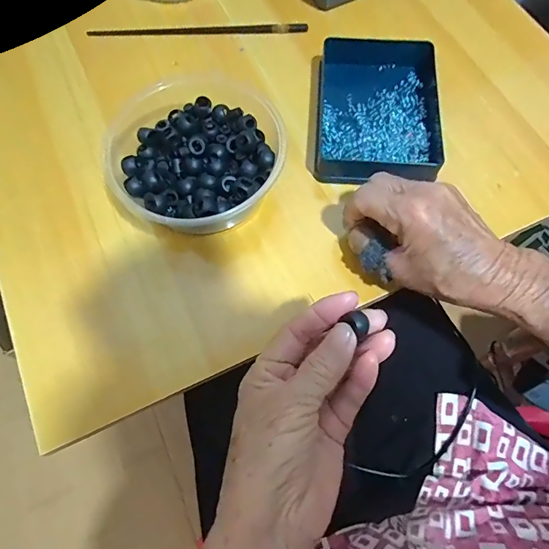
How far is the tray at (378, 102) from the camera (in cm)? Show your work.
Opposite edges: (362, 38), (362, 183)
Actual size ≈ 13.7 cm
Size in the image = 183 - 38 = 145 px
Focal length ≈ 420 px
Depth = focal length × actual size / size in the image = 420 × 13.7 / 145 = 39.7 cm
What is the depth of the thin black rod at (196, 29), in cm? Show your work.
Opposite edges: (87, 35), (308, 28)
Actual size ≈ 24.0 cm
Size in the image = √((308 - 87)² + (35 - 28)²) = 221 px
Depth = focal length × actual size / size in the image = 420 × 24.0 / 221 = 45.6 cm
